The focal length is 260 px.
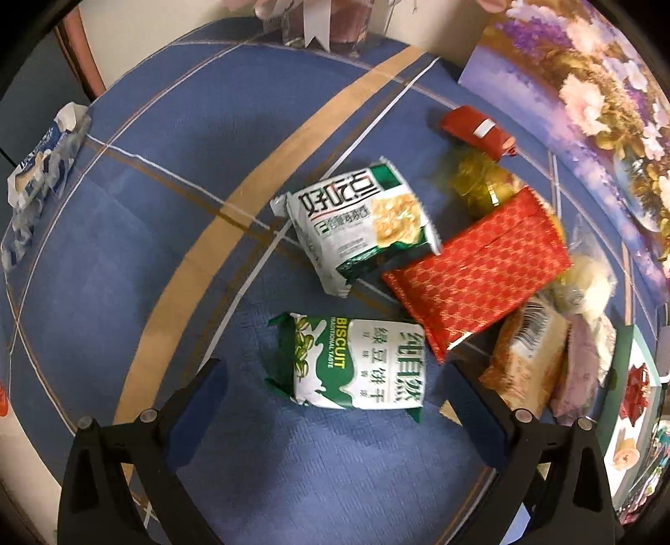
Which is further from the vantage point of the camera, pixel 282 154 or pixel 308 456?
pixel 282 154

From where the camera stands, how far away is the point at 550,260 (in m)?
0.119

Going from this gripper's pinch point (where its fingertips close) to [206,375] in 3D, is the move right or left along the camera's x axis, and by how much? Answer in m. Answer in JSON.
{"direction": "left", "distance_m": 0.051}

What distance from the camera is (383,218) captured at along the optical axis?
12.5 cm

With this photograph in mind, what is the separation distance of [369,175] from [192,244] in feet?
0.371

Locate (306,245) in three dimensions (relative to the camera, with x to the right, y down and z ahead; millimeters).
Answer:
(-14, -21, 127)

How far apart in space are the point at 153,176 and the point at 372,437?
0.235 metres

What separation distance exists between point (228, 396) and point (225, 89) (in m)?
0.266

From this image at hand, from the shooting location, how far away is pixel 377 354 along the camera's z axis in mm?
111

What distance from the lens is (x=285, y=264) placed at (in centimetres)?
14.3

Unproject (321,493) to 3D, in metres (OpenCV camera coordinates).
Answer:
(-0.007, 0.116, 0.111)

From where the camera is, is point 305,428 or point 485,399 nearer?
point 485,399

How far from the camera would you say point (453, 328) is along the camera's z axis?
128 millimetres

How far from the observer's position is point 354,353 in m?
0.110

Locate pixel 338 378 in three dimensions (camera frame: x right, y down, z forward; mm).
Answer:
(2, 39, 106)

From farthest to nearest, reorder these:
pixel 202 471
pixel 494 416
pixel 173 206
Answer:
pixel 173 206
pixel 202 471
pixel 494 416

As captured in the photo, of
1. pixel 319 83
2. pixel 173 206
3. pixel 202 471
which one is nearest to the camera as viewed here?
pixel 202 471

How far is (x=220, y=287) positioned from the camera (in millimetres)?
135

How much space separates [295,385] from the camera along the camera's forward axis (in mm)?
104

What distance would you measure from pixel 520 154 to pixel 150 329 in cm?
36.3

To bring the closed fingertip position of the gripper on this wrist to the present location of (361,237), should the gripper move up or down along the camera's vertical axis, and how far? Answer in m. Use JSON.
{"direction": "up", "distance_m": 0.059}

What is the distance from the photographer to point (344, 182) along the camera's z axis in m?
0.129

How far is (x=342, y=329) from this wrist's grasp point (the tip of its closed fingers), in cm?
2.5

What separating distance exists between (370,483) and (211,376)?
10.7cm

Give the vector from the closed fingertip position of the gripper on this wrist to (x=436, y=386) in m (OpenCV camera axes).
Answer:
(0.059, 0.023, 0.002)

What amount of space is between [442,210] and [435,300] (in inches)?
2.80
